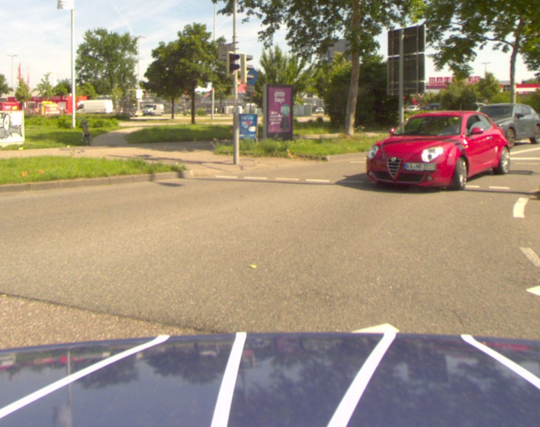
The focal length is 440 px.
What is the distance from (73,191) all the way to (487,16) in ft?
77.5

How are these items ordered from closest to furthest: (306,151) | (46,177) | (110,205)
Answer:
(110,205), (46,177), (306,151)

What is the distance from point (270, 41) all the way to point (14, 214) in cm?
1298

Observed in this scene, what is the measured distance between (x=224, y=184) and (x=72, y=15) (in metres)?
18.8

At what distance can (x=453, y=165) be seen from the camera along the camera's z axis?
807 centimetres

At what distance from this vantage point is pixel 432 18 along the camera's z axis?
2580 cm

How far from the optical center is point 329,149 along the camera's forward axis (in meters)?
14.5

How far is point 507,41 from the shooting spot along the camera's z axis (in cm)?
2747

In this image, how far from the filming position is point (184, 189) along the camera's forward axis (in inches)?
367

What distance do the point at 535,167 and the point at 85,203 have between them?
11.0 metres

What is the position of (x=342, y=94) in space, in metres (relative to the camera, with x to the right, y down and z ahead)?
(4.73, -7.76, 28.30)

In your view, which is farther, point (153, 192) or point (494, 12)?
point (494, 12)

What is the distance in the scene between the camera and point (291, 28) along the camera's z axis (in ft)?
60.5

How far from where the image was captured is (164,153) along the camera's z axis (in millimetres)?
15055

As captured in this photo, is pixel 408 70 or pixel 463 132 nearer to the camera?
pixel 463 132

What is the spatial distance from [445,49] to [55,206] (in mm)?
24576

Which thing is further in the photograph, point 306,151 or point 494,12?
point 494,12

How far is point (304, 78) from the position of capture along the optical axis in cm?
2389

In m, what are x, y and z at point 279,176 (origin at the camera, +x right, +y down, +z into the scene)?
(0.22, -0.94, 11.07)

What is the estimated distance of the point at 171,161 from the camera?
13.4 meters

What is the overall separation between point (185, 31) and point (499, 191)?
23.8m

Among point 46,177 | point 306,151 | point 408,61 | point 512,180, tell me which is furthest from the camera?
point 408,61

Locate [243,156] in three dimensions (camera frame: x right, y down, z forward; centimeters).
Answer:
(-83, -176, 1344)
